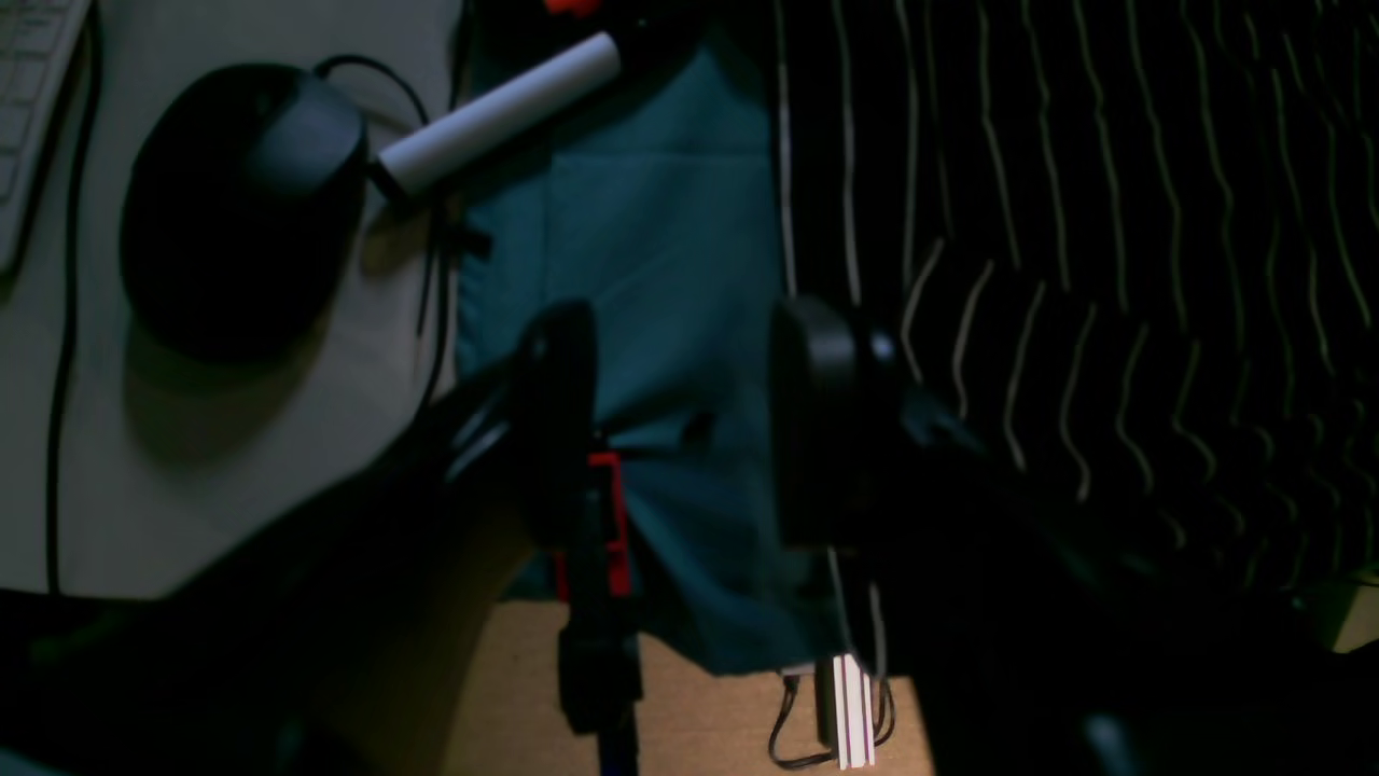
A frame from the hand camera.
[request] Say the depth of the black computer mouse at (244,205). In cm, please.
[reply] 19.9 cm
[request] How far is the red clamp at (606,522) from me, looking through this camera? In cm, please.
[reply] 22.0 cm
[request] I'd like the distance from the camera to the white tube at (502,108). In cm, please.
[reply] 21.7 cm
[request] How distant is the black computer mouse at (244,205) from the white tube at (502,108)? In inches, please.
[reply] 3.7 in
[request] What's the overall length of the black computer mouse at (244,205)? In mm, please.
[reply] 109 mm
